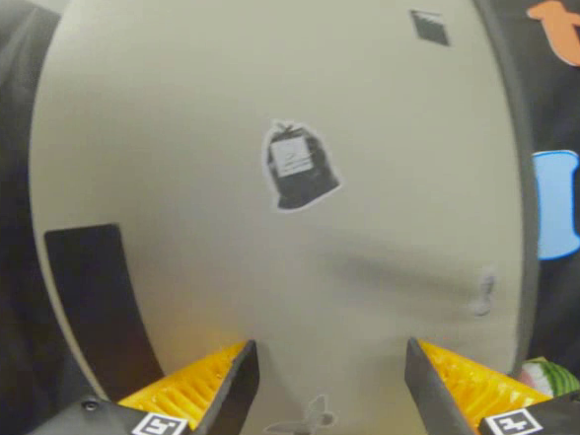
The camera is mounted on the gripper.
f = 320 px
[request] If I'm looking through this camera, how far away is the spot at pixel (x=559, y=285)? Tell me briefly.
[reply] About 561 mm.
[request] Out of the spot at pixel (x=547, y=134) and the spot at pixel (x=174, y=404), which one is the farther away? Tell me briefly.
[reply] The spot at pixel (x=547, y=134) is more distant.
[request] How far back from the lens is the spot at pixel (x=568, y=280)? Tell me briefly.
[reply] Looks like 549 mm.
